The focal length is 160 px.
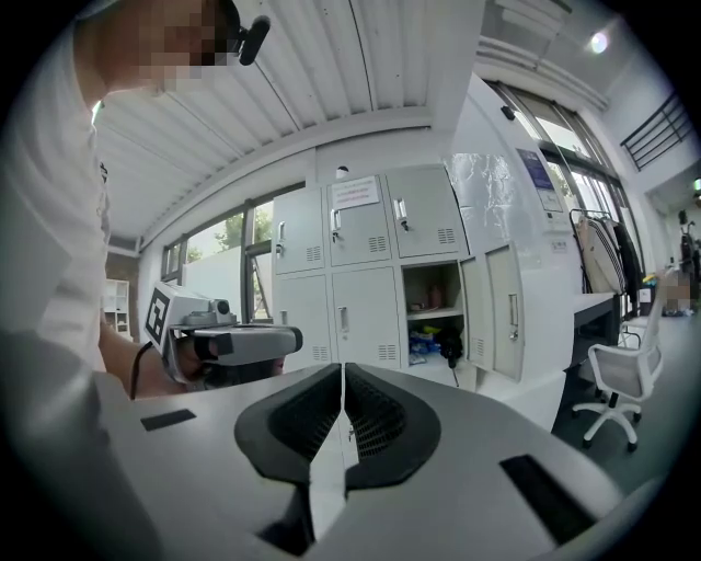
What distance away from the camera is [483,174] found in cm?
64.7

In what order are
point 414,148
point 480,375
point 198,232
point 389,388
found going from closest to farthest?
point 389,388
point 480,375
point 414,148
point 198,232

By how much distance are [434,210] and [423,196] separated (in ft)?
0.28

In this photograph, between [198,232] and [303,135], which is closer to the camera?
[303,135]

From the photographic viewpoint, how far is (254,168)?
1442 millimetres

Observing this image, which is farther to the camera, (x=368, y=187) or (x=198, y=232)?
(x=198, y=232)

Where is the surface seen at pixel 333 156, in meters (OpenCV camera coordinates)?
(-0.146, -1.144, 1.324)

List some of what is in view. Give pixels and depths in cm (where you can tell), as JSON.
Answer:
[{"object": "shelf", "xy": [435, 312], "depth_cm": 66.2}, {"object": "black folded umbrella", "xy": [448, 348], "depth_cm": 65.0}, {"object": "open grey metal locker", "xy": [413, 281], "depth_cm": 101.9}, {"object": "locker door", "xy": [509, 312]}, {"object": "white paper notice", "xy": [357, 193], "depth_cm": 73.4}, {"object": "white swivel chair", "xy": [620, 371]}]

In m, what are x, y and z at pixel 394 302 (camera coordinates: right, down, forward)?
(0.184, 0.095, 0.650)

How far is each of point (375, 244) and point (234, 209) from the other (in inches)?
85.44

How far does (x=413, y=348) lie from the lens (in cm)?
77.7

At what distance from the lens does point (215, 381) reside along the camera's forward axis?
14.0cm

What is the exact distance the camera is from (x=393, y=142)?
47.63 inches

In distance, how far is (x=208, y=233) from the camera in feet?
6.63

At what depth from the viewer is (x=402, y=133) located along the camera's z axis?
120.2cm

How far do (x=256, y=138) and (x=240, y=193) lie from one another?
0.67 m

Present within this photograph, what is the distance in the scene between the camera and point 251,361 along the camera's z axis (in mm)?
130

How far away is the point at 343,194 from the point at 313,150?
1082mm
